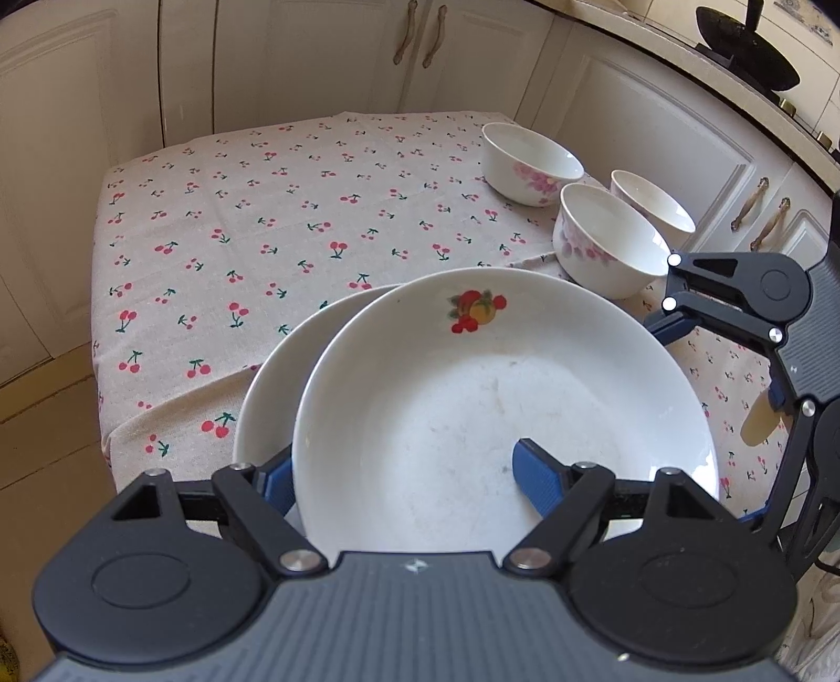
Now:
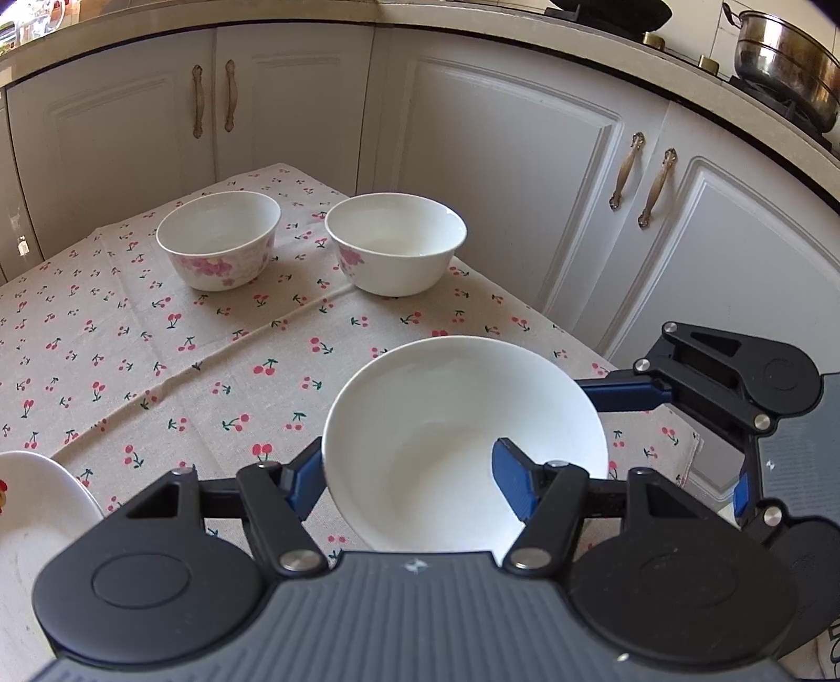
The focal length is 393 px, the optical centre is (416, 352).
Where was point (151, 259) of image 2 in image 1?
[434, 157]
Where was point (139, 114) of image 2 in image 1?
[353, 25]
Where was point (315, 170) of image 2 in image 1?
hidden
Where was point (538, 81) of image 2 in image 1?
[697, 111]
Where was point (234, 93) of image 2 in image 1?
[441, 36]
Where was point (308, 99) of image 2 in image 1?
[491, 61]
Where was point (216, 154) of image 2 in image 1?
[407, 85]
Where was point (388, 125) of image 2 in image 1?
[550, 104]
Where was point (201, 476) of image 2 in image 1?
[577, 339]
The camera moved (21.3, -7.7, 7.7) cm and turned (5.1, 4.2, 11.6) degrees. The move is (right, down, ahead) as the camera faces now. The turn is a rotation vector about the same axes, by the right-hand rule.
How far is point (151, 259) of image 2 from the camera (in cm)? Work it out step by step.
Same point in image 1: (434, 157)
Lens distortion: too large to triangulate
Depth ≈ 31.5 cm
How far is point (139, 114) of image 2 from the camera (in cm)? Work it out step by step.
Same point in image 1: (353, 25)
Lens distortion: too large to triangulate
Depth ≈ 43.7 cm
